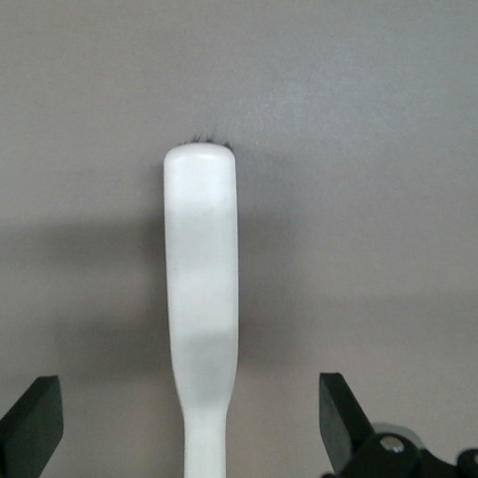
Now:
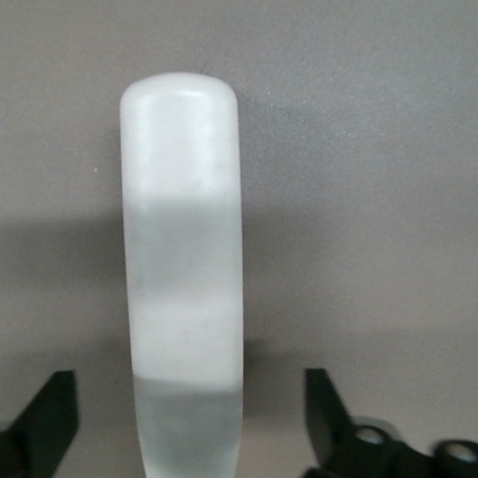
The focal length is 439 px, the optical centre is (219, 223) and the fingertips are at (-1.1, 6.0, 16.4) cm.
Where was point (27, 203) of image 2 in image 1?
[90, 215]
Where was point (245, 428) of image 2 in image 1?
[241, 373]
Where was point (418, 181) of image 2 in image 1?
[358, 202]
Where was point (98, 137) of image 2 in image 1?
[142, 172]
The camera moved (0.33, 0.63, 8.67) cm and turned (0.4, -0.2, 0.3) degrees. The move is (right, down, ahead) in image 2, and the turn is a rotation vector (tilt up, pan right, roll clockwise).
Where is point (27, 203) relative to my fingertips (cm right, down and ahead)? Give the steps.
In image 1: (90, 215)
Lens distortion: small
Corrected for the turn = (90, 215) rotated by (-0.4, 0.2, -0.3) degrees = (92, 219)
Disparity in x = 92 − 27 = 65 px
Pixels from centre = 92 − 219 = -127 px
Depth = (focal length × move right − pixels from centre × move ahead) ÷ disparity = (439 × 0.33 − (-127) × 8.67) ÷ 65 = (144.87 − (-1101.09)) ÷ 65 = 1245.96 ÷ 65 = 19.2 cm
Right of the camera = (x − centre x) × depth ÷ focal length = (27 − 219) × 19.2 ÷ 439 = -8.4 cm
Down from the camera = (y − centre y) × depth ÷ focal length = (203 − 223) × 19.2 ÷ 439 = -0.9 cm
Offset = (right, down, depth) − fingertips = (-8.4, -0.9, 19.2) − (-1.1, 6.0, 16.4) = (-7.3, -6.9, 2.8) cm
Between the fingers? no
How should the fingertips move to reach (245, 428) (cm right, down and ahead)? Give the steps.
In image 1: (241, 373)
Lens distortion: small
Corrected for the turn = (241, 373) rotated by (-0.4, 0.2, -0.3) degrees = (243, 376)
Disparity in y = 376 − 428 = -52 px
Pixels from centre = 376 − 223 = 153 px
Depth = (focal length × move down − pixels from centre × move ahead) ÷ disparity = (439 × 0.63 − 153 × 8.67) ÷ (-52) = (276.57 − 1326.51) ÷ (-52) = -1049.94 ÷ (-52) = 20.2 cm
Right of the camera = (x − centre x) × depth ÷ focal length = (245 − 219) × 20.2 ÷ 439 = 1.2 cm
Down from the camera = (y − centre y) × depth ÷ focal length = (428 − 223) × 20.2 ÷ 439 = 9.4 cm
Offset = (right, down, depth) − fingertips = (1.2, 9.4, 20.2) − (-1.1, 6.0, 16.4) = (2.3, 3.4, 3.8) cm
Between the fingers? no
